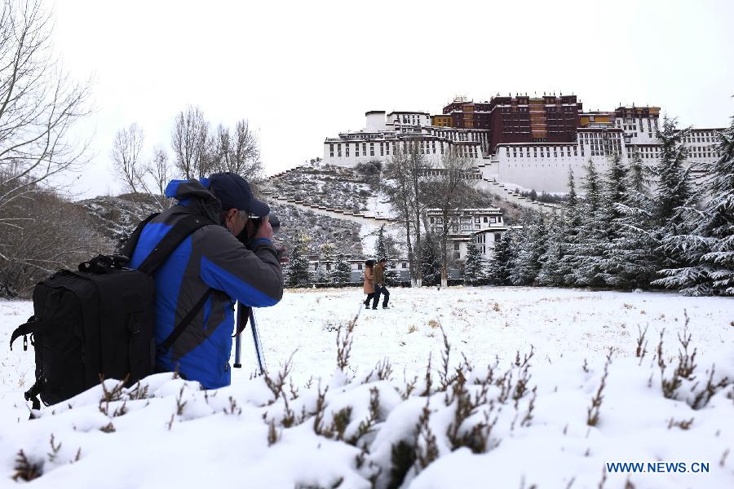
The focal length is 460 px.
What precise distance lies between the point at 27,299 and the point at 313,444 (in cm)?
2567

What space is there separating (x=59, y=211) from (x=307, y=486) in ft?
93.3

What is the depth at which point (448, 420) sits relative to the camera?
4.90 ft

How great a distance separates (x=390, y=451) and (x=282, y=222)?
74831mm

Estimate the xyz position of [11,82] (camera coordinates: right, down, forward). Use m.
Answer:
(-9.71, -4.42, 12.51)

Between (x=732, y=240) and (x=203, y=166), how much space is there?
97.0 feet

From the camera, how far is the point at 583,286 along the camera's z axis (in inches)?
1264

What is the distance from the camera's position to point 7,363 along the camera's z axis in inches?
292

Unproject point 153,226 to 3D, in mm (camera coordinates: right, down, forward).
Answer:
(-1194, -103, 2568)

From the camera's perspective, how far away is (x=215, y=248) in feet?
7.96

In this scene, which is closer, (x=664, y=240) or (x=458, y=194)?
(x=664, y=240)

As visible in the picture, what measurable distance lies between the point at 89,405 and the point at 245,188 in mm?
1498

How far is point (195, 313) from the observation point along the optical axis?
2.47 m

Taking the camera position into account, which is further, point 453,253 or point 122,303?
point 453,253

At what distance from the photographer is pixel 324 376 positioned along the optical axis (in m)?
6.06

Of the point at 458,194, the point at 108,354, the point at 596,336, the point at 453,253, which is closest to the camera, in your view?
the point at 108,354

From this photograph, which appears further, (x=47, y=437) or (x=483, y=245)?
(x=483, y=245)

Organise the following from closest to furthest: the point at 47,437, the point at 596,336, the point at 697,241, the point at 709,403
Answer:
the point at 47,437
the point at 709,403
the point at 596,336
the point at 697,241

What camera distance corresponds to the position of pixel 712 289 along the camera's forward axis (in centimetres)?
1883

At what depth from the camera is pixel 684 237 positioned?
19812 millimetres

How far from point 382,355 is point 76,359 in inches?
243

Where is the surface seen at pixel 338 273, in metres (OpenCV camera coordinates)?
(-3.35, 3.35, 53.09)

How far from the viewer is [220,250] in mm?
2426
